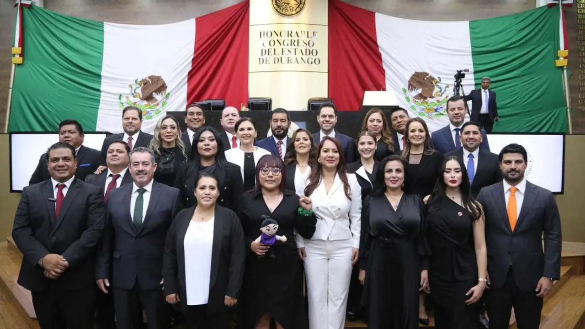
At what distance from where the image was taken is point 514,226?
3.33 m

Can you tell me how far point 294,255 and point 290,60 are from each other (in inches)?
228

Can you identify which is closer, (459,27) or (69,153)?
(69,153)

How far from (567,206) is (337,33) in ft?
14.8

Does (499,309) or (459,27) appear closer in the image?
(499,309)

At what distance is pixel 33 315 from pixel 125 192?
5.08ft

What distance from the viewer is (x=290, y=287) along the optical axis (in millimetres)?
3389

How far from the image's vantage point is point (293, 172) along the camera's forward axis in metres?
3.79

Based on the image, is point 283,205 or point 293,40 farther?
point 293,40

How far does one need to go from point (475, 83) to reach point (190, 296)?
280 inches

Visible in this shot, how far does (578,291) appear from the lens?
505 centimetres

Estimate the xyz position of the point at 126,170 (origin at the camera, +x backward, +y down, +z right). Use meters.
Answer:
(-3.80, 0.04, -1.16)

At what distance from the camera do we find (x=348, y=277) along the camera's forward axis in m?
3.51

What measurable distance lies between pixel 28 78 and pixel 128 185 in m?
6.50

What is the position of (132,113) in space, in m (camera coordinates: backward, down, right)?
(-4.42, -0.42, -1.31)

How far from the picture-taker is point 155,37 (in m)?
8.96

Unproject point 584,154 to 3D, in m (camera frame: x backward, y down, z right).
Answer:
(-6.73, -0.13, 3.63)

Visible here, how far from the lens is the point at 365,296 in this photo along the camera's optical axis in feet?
11.5

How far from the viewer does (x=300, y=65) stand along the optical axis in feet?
28.9

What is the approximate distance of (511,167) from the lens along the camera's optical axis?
11.1 feet

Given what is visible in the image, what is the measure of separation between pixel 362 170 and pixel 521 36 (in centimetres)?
625
